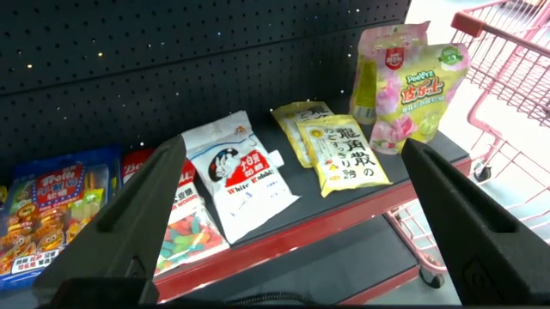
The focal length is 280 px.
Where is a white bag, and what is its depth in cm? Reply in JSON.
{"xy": [243, 180], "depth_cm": 48.2}
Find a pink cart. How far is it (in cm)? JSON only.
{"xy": [503, 33], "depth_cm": 49.7}
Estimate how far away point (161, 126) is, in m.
0.582
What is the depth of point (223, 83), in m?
0.575
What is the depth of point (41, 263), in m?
0.386
